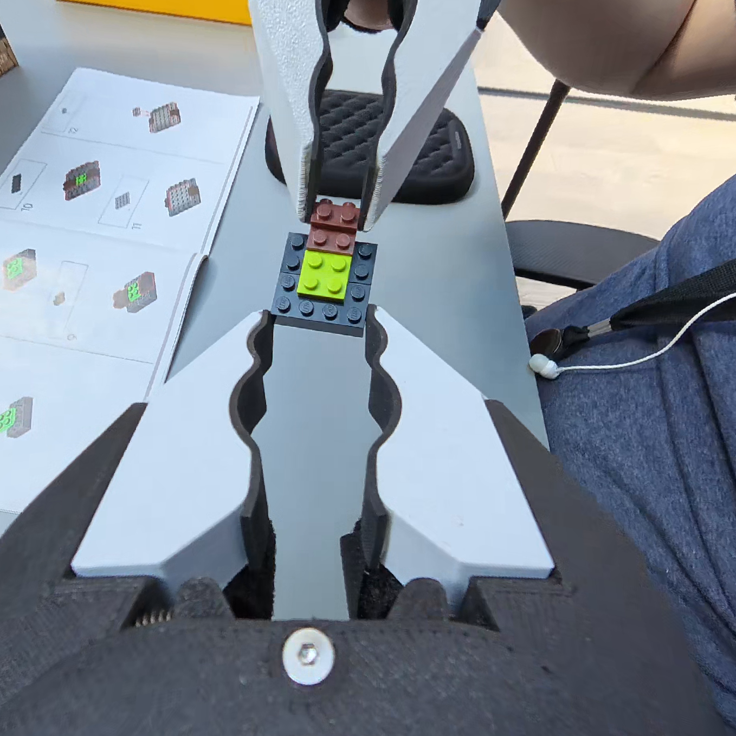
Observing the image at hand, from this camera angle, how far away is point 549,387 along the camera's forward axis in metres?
0.317

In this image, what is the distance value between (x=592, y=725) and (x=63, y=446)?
0.272 metres

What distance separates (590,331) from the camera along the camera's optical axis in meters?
0.306

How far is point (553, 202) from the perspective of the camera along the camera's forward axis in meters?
1.546

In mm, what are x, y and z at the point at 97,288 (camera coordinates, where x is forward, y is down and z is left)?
(274, -55, 184)

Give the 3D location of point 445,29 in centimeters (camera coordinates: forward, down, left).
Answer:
(12.5, -9.8, -2.1)

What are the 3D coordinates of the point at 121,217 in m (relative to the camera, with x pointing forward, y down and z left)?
(0.311, -0.117, 0.191)

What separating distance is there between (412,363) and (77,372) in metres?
0.242

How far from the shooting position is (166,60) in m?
0.407

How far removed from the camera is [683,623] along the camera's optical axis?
255 millimetres

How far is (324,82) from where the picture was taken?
0.135 metres

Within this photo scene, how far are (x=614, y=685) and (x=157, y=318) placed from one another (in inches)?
11.29

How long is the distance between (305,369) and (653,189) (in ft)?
6.069

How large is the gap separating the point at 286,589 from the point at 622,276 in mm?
320

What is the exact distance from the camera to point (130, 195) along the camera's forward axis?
1.059 ft

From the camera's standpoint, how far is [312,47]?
0.405ft

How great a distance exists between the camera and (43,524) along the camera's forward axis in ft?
0.213
